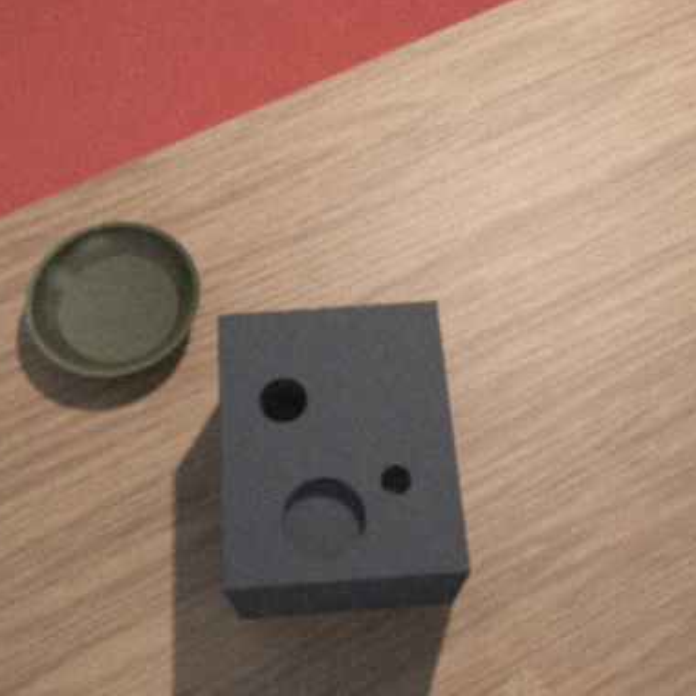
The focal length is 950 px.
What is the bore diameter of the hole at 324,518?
1.1 inches

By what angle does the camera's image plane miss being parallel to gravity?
65 degrees

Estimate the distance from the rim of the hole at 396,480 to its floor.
0.3 inches

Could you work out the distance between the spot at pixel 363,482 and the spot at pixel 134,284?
6.1 inches

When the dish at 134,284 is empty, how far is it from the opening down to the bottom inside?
0.4 inches

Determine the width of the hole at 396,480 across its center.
0.4 inches

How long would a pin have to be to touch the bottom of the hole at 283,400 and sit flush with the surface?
0.7 inches

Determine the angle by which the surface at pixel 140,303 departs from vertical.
90 degrees

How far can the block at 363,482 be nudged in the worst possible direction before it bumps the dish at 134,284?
0.9 inches

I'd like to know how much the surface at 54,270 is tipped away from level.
52 degrees

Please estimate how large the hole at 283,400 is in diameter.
0.7 inches

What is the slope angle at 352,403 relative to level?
0 degrees

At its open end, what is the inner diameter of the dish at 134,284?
2.7 inches

